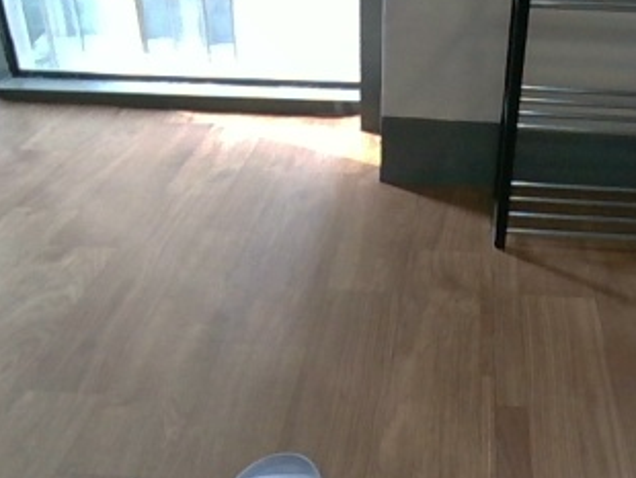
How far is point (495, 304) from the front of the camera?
1053mm

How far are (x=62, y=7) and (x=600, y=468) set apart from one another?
60.54 inches

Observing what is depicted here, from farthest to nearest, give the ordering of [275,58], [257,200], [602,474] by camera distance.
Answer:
[275,58] → [257,200] → [602,474]

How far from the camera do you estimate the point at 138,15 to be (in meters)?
1.84

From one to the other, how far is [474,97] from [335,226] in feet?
0.97

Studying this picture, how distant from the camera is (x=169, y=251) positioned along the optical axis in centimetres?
123.8

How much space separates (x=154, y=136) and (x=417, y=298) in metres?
0.80

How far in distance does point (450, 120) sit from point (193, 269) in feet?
1.60

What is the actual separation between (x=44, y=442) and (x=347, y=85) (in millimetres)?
1139

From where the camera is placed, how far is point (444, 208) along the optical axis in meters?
1.33

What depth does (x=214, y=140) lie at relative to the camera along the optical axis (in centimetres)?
165.0

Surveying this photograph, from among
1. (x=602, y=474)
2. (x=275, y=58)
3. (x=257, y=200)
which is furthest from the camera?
(x=275, y=58)

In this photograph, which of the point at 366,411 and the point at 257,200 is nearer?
the point at 366,411

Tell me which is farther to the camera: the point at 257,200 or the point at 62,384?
the point at 257,200

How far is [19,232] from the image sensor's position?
52.01 inches

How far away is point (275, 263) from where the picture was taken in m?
1.19

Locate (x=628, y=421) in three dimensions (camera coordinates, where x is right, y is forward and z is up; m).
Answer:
(0.331, 0.829, -0.193)

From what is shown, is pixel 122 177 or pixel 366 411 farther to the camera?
pixel 122 177

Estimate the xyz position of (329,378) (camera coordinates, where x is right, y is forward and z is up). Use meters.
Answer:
(0.013, 0.926, -0.159)

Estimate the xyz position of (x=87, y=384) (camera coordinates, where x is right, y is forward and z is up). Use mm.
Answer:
(-260, 944, -166)

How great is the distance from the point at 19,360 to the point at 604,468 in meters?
0.68

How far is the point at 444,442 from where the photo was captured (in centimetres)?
81.9

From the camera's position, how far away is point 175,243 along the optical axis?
1.26m
